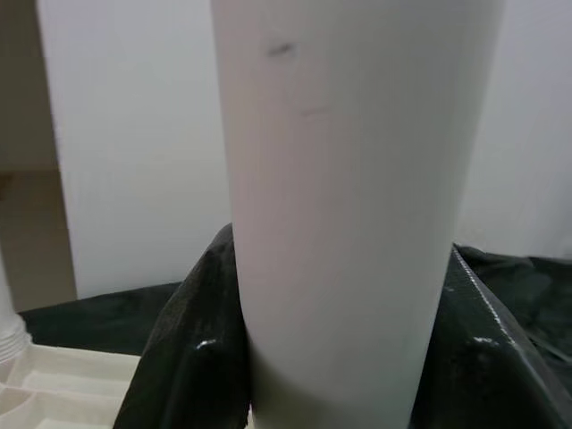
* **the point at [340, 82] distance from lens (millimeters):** 48
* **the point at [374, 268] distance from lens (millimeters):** 53
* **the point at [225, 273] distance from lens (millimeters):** 65
